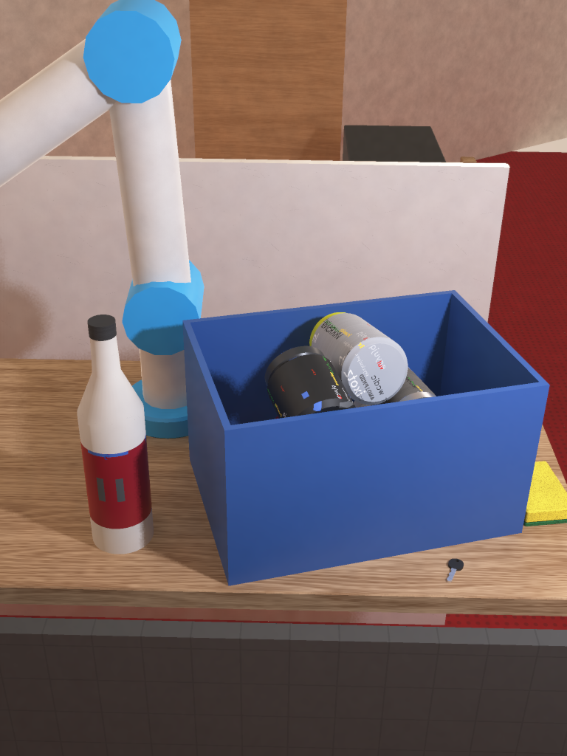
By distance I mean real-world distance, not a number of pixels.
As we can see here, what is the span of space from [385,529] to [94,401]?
37.5 cm

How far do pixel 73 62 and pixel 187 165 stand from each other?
0.601 meters

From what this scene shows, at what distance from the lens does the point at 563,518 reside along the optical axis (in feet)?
3.823

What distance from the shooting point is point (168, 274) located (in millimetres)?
1221

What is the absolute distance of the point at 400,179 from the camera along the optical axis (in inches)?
65.95

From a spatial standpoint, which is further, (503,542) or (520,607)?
(503,542)

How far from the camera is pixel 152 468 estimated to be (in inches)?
49.69

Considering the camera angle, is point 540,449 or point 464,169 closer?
point 540,449

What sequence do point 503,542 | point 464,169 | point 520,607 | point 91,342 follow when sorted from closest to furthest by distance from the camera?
point 91,342 → point 520,607 → point 503,542 → point 464,169

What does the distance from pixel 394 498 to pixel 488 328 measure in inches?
10.20

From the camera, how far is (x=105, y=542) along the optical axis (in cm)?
110.5

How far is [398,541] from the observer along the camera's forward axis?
1.103 metres

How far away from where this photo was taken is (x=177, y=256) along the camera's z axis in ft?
3.997

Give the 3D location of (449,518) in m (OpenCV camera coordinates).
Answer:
(0.203, 0.171, 1.107)

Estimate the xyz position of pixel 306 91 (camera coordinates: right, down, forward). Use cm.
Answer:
(8.5, -104.3, 330.5)

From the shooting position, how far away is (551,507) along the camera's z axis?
1.159 m

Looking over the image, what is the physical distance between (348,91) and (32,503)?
393.3cm

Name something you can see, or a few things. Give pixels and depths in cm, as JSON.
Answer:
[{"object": "bottle", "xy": [114, 448], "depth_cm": 103.1}, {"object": "jar", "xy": [361, 356], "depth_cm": 105.3}]
